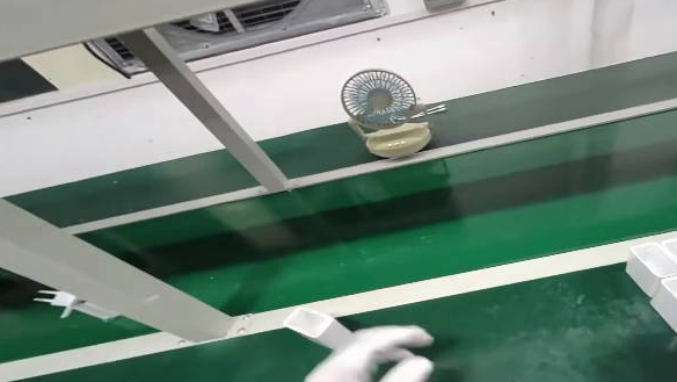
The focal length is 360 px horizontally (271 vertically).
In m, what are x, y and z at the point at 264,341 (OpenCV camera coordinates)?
(-0.094, 0.259, 0.496)

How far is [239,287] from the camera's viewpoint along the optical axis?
63.3 centimetres

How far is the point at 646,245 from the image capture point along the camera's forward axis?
0.316m

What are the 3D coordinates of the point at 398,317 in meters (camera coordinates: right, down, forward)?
(0.070, 0.208, 0.436)

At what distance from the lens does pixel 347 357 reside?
284mm

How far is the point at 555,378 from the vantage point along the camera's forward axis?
0.279m

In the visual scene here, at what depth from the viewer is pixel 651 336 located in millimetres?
271

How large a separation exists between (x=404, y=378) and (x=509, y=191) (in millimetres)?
1286

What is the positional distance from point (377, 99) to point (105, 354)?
708 mm

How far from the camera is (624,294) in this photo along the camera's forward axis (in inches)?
12.74

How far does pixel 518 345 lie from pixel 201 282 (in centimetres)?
55.6

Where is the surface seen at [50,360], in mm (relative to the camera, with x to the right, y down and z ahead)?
(-388, 319, 622)

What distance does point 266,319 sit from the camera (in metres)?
0.527

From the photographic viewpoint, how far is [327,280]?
22.38 inches

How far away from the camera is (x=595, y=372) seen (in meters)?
0.267
